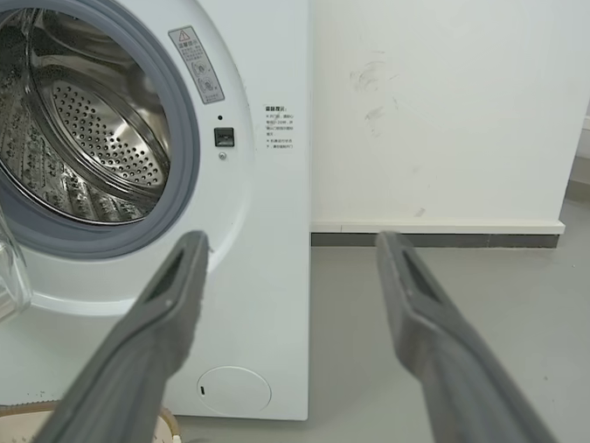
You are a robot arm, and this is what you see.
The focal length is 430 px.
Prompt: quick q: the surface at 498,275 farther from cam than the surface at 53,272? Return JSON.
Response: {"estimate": true}

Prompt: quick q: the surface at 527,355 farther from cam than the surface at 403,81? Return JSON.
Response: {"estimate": false}

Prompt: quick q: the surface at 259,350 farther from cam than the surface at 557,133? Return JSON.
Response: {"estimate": false}

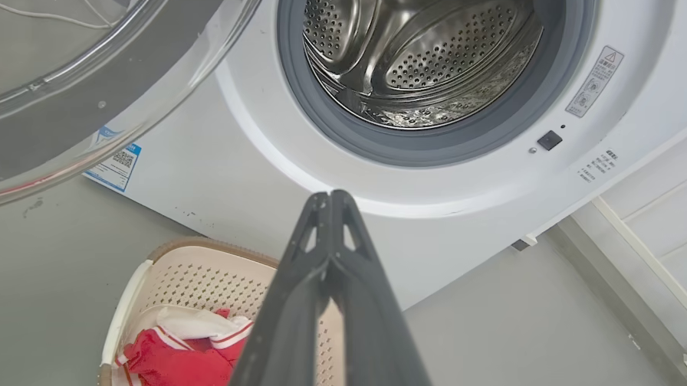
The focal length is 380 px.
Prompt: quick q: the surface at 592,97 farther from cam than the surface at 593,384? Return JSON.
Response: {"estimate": false}

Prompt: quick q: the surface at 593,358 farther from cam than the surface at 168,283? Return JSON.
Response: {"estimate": true}

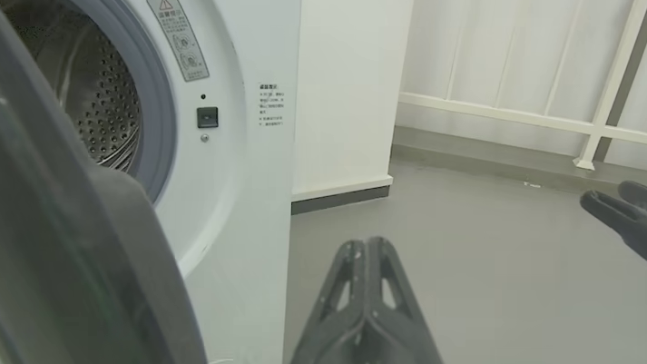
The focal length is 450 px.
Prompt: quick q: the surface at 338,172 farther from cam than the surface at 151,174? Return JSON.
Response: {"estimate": true}

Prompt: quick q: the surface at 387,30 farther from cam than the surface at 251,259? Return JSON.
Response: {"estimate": true}

